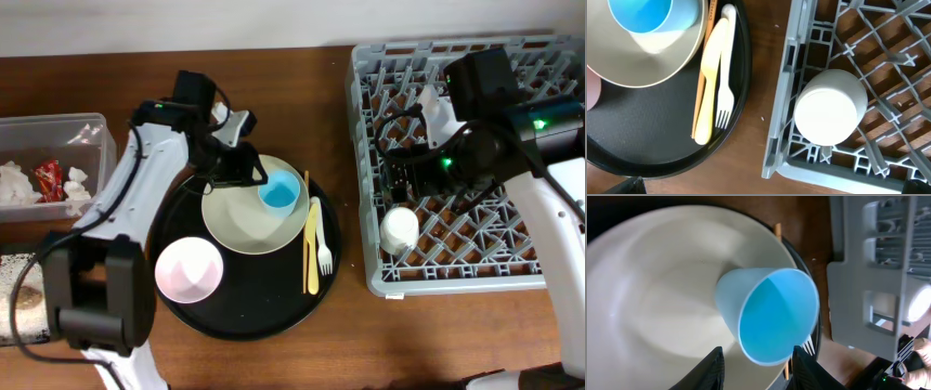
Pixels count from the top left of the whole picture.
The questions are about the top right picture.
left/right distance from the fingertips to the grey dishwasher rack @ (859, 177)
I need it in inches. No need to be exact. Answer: 4 in to the right, more or less.
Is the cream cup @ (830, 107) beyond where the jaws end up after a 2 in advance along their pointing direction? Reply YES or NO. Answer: YES
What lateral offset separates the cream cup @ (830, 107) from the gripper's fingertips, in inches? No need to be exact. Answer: I'd say 2 in to the right.
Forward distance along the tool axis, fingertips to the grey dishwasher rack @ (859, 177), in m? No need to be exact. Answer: 0.19 m.
